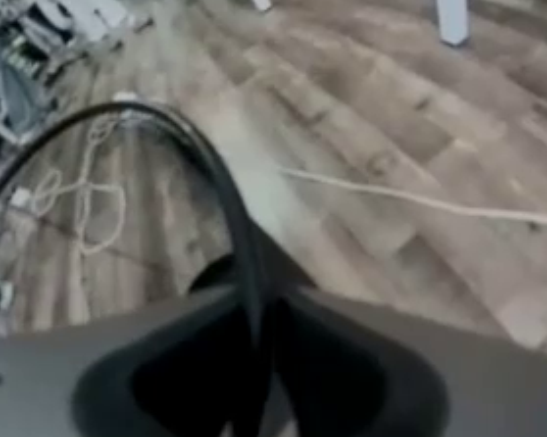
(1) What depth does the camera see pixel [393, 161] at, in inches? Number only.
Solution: 23.1
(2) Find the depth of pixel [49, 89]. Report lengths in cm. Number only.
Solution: 259.7
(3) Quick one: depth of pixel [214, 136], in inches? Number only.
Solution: 34.6
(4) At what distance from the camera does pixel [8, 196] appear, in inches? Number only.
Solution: 57.3
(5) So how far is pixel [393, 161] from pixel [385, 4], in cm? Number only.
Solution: 67.8
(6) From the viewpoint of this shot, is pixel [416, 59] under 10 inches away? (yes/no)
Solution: No.
